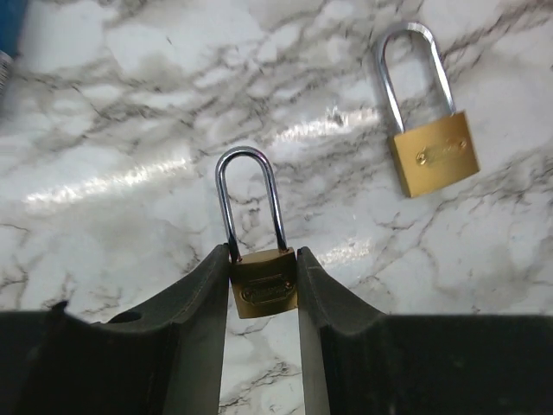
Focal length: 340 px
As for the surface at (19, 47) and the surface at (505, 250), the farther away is the surface at (505, 250).
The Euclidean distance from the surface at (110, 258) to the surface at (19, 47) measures 13 cm.
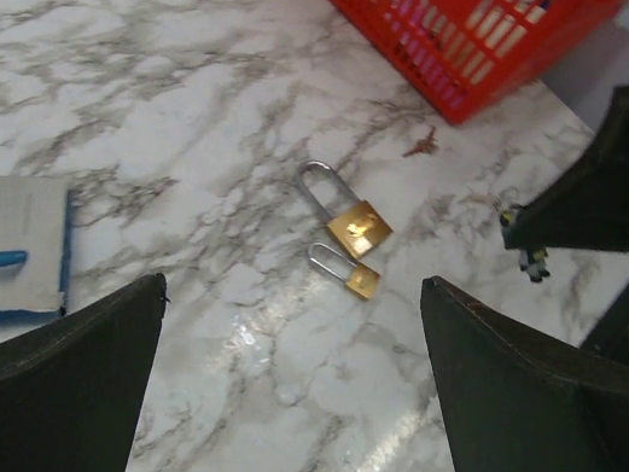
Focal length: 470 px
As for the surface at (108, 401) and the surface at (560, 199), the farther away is the surface at (560, 199).
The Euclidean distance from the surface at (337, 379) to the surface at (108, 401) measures 32 cm.
